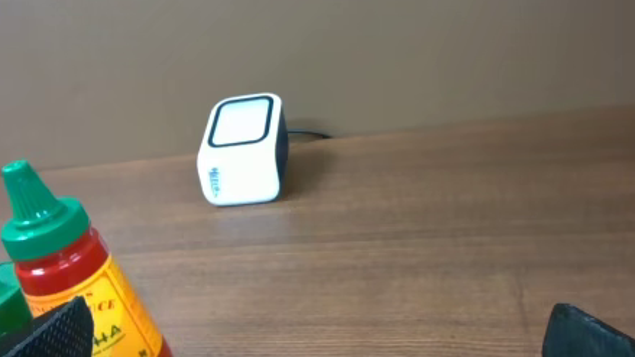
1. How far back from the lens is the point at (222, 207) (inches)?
20.8
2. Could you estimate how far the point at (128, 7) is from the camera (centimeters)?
58.5
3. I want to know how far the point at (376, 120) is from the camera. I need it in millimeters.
620
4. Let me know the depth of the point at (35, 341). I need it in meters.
0.078
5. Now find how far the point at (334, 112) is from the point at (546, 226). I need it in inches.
12.1
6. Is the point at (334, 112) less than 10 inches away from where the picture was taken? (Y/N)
N
